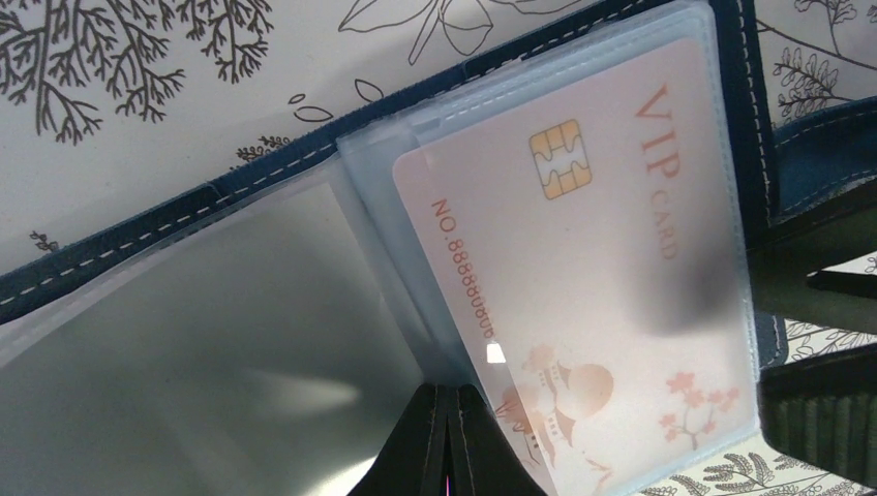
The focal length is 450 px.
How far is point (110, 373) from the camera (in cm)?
7.9
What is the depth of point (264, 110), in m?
0.073
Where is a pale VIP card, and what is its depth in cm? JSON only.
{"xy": [568, 198], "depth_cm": 7.5}
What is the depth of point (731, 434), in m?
0.099
